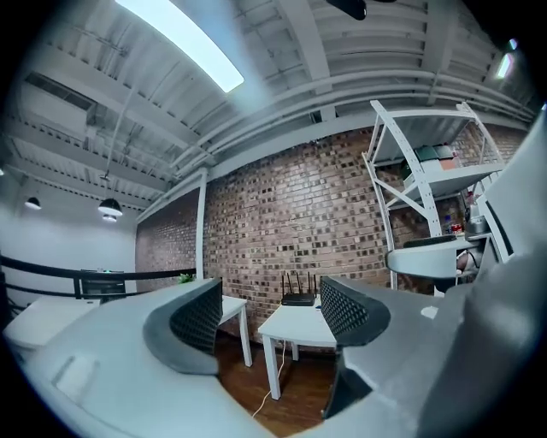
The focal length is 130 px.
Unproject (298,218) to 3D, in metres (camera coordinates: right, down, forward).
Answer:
(0.252, 0.024, 1.249)

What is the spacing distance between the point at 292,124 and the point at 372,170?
1212 mm

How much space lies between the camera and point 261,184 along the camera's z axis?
1.526m

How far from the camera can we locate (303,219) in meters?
1.224

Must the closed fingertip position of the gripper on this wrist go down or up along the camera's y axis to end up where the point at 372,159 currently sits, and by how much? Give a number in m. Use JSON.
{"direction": "up", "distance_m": 0.584}

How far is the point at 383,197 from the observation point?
0.885 m

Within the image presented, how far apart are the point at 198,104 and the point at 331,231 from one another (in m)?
2.180

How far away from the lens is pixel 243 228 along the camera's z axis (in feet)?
4.972

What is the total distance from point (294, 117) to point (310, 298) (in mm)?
1757

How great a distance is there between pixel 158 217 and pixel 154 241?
700 millimetres

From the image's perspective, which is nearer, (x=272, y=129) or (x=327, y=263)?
(x=327, y=263)

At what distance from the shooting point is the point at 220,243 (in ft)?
5.356

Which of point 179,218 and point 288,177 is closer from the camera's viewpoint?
point 288,177

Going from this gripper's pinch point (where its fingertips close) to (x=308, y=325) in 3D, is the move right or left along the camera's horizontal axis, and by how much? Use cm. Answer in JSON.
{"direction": "right", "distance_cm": 19.0}

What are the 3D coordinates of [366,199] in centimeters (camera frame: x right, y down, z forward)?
(83.3, -14.7, 100.3)

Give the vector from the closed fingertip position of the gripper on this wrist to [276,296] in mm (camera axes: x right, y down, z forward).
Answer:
(27, 758, 1068)

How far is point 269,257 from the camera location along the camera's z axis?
4.260 ft

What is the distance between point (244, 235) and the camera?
1492mm

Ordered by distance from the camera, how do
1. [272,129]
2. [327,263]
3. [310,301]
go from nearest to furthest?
[310,301] → [327,263] → [272,129]

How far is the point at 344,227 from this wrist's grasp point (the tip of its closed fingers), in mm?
1126

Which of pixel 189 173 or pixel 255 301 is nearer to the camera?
pixel 255 301

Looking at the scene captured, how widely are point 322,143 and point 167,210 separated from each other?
3.604 metres

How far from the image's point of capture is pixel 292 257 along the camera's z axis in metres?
1.194

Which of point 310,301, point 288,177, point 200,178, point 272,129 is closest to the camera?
point 310,301

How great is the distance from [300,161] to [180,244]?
2490mm

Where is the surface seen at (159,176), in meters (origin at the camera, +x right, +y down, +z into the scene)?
(-2.846, -0.991, 2.537)

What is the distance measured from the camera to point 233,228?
1.580 meters
